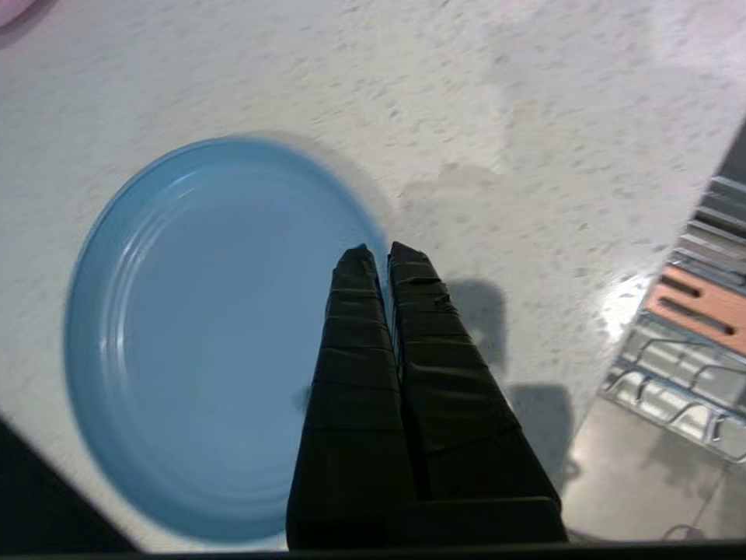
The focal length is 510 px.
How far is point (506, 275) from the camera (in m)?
0.23
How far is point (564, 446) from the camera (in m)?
0.22
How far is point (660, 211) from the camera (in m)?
0.21
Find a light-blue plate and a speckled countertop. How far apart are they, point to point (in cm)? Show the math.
Light-blue plate: pixel (206, 327), depth ≈ 25.4 cm
Speckled countertop: pixel (462, 94), depth ≈ 24.2 cm
Offset across the image ≈ 16.9 cm
Depth offset = 25.4 − 24.2 = 1.2 cm
Total distance = √(offset across the image² + depth offset²) = √(16.9² + 1.2²) = 16.9 cm
